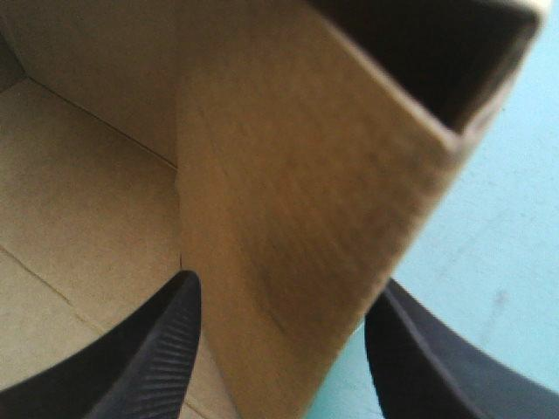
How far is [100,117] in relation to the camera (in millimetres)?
303

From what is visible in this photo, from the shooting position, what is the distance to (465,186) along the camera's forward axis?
278 mm

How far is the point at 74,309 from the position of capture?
23.2 centimetres

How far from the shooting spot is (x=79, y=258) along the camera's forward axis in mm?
248

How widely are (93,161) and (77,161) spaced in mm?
11

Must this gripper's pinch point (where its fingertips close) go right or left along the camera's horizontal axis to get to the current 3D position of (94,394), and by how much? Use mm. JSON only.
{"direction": "left", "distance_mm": 28}

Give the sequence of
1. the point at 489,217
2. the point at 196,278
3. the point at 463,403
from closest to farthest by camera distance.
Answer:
the point at 463,403 → the point at 196,278 → the point at 489,217

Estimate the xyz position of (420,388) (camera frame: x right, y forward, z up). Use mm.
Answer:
(26, 81, -37)

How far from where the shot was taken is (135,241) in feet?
0.835

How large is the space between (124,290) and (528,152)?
27.1 centimetres

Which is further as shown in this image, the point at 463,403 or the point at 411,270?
the point at 411,270

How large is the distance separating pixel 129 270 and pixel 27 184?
9.6 cm

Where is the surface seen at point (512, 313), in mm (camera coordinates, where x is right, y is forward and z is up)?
(124, 232, -66)

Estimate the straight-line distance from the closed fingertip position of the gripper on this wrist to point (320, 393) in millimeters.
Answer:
111

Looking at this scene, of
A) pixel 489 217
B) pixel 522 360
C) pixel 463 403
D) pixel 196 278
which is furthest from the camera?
pixel 489 217

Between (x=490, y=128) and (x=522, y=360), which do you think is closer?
(x=522, y=360)

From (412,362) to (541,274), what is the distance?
0.201 metres

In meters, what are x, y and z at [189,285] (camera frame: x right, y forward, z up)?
(-0.022, 0.107, -0.024)

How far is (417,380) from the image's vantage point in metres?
0.082

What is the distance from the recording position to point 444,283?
0.241 meters

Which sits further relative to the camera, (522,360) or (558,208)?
(558,208)

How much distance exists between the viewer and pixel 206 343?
220 mm

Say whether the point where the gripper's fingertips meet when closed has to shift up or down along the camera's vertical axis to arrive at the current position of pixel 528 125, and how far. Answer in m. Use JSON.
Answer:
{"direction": "up", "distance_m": 0.077}

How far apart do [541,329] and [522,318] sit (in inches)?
0.40

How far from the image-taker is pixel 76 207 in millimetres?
267

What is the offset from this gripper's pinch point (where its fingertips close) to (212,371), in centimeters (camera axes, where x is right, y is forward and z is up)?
(-3.4, 9.2, -5.8)
